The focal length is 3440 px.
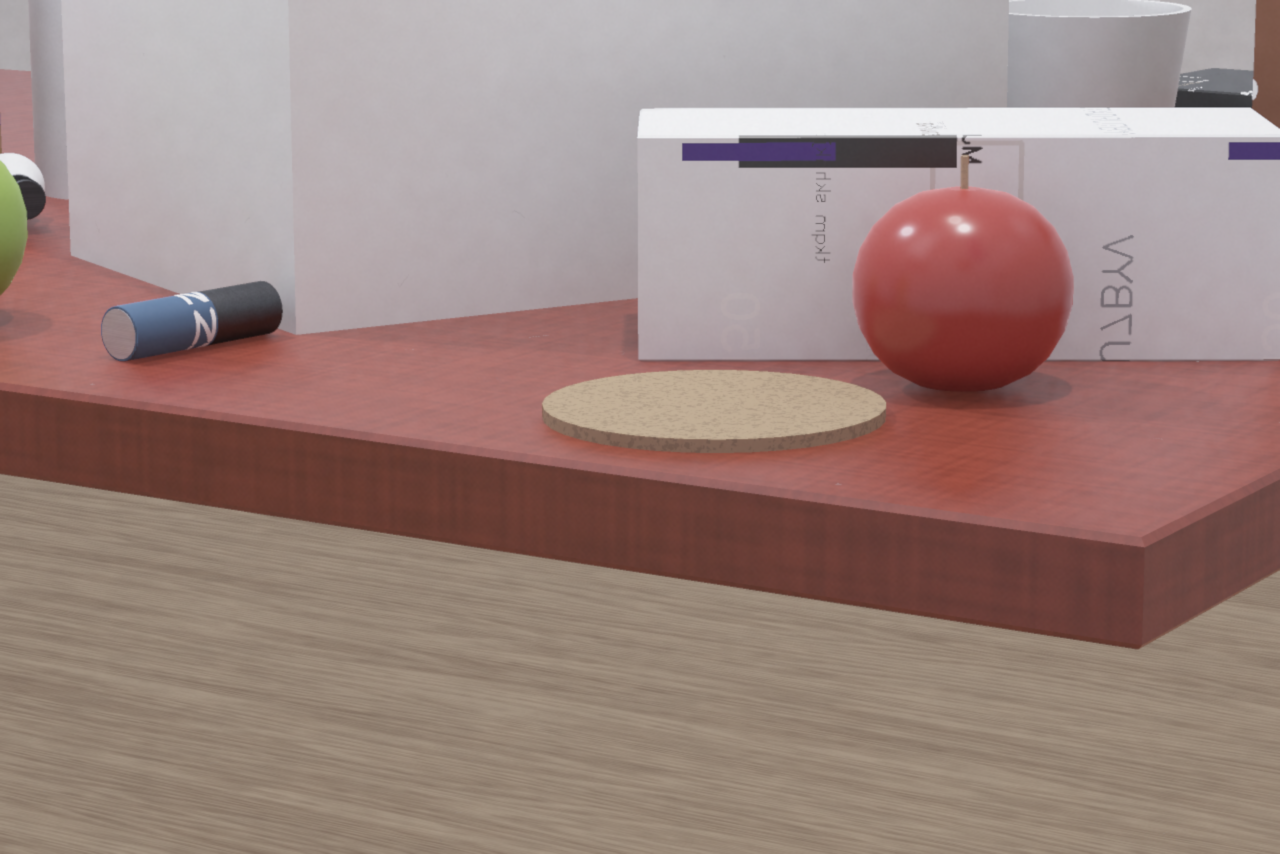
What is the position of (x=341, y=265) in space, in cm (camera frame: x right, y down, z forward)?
(-10.2, -5.5, 117.2)

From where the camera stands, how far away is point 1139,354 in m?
1.116

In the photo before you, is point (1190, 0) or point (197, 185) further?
point (1190, 0)

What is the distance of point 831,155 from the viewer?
3.619 feet

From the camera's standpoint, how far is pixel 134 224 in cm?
127.7

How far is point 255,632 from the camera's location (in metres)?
4.132

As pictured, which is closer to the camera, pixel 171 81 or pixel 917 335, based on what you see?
pixel 917 335

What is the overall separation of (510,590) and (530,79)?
123.78 inches

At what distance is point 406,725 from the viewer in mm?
3758

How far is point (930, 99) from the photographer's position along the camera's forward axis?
1289mm

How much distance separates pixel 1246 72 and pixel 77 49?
521mm

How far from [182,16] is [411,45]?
98 millimetres

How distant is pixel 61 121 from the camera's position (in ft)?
4.843

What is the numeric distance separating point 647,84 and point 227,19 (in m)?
0.150

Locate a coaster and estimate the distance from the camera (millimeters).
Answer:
[714,411], 1021 millimeters

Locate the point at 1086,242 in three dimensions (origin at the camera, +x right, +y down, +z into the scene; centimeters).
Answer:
(14.4, -5.9, 110.8)

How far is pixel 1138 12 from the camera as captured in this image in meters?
1.395

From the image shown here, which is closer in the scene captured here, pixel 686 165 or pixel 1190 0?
pixel 686 165
